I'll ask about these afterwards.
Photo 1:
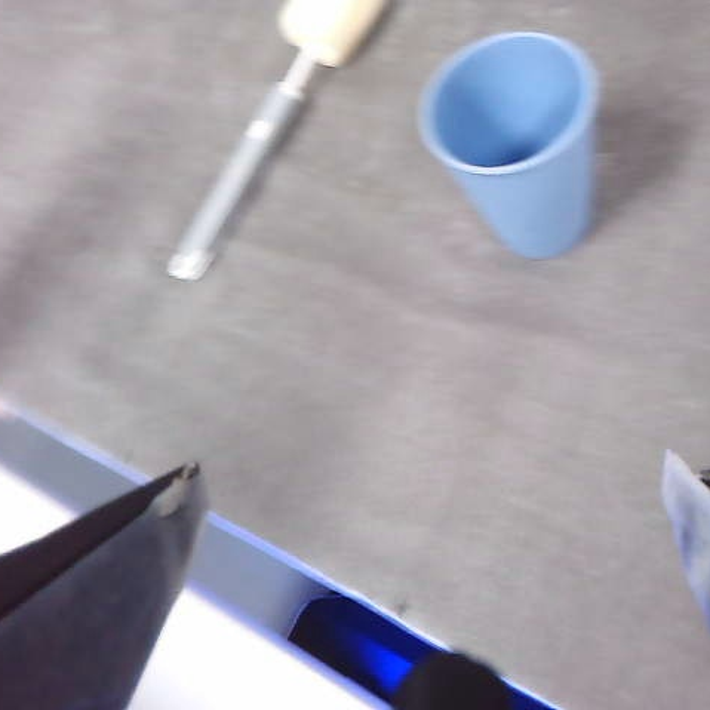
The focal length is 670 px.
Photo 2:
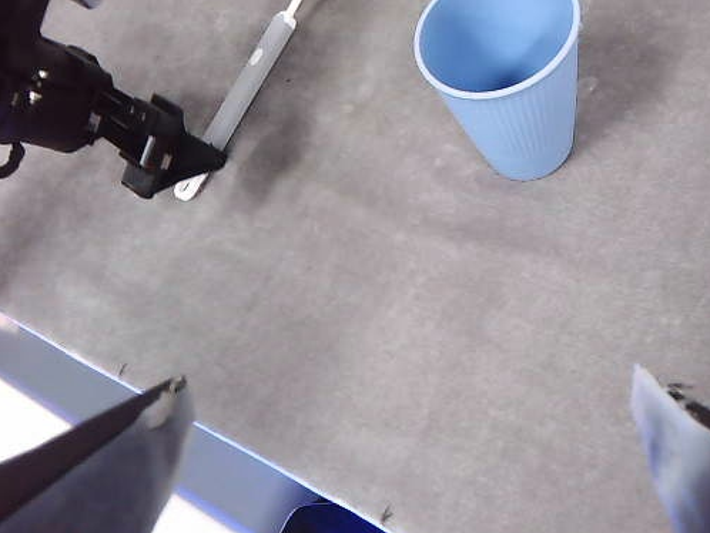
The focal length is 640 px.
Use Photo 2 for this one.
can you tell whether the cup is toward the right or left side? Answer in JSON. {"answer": "right"}
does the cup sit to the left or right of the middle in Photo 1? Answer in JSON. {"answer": "right"}
